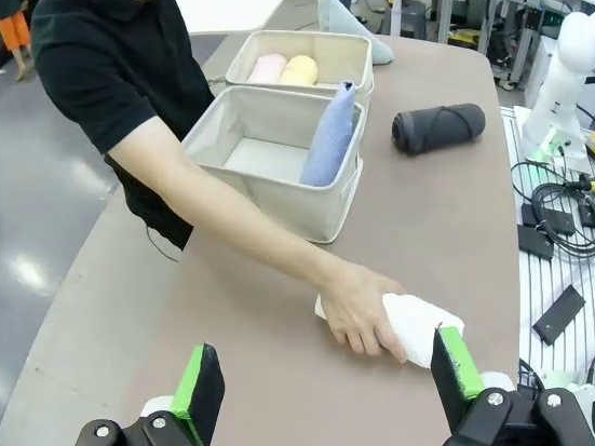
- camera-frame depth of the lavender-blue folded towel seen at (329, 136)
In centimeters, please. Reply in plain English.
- The lavender-blue folded towel seen at (329, 136) lies at roughly 63.3 centimeters from the camera.
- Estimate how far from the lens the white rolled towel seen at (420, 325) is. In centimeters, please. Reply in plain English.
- Measured from the camera, the white rolled towel seen at (420, 325) is 50.3 centimeters away.
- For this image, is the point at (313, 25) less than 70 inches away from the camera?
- no
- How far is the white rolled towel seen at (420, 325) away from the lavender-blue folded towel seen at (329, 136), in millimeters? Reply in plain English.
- As the crow flies, the white rolled towel seen at (420, 325) to the lavender-blue folded towel seen at (329, 136) is 330 millimeters.
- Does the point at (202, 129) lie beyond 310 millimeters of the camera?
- yes
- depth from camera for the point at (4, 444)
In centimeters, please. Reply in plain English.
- The distance between the lens and the point at (4, 444) is 118.8 centimeters.
